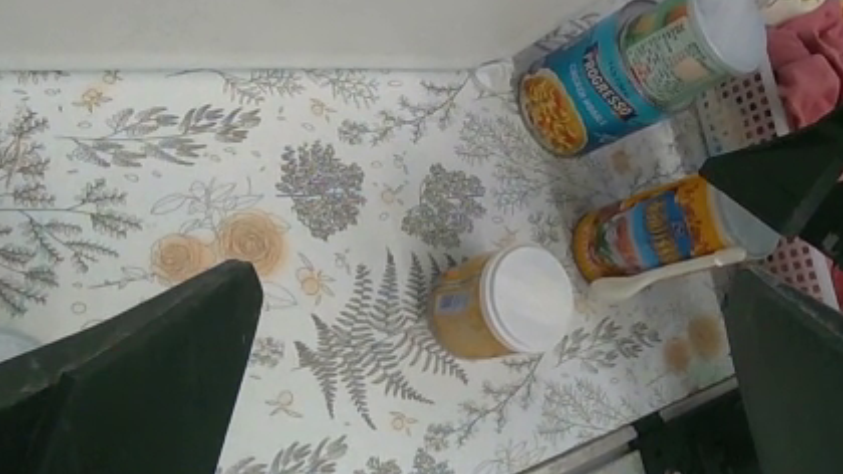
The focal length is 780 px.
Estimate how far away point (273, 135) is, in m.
0.479
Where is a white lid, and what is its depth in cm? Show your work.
Location: (526, 290)
Edges: (527, 246), (527, 352)
Size in pixels = 352 - 246 = 106 px
True size ≈ 6.3 cm
Depth = focal length · true size / size in pixels = 780 · 6.3 / 106 = 46.4 cm
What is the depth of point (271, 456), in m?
0.429
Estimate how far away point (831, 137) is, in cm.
41.7
